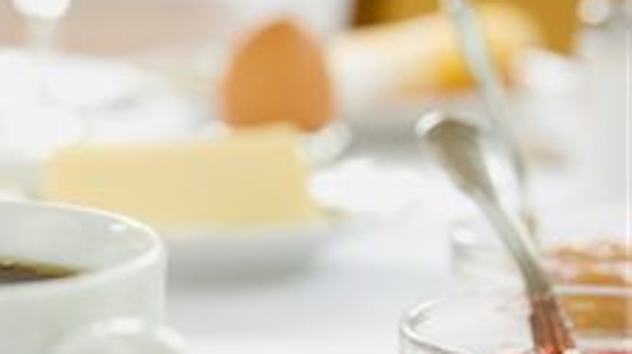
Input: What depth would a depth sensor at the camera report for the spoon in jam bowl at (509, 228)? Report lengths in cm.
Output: About 90.0 cm from the camera.
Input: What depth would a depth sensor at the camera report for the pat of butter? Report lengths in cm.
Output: About 100.7 cm from the camera.
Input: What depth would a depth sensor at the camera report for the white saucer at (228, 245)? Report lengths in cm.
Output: About 98.5 cm from the camera.
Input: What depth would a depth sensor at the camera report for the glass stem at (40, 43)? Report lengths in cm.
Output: About 130.5 cm from the camera.
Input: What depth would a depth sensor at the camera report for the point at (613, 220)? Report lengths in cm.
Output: About 93.4 cm from the camera.
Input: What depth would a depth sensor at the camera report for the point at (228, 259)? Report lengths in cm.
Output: About 99.1 cm from the camera.
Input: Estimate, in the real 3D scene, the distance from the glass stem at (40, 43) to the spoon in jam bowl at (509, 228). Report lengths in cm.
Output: approx 43.8 cm
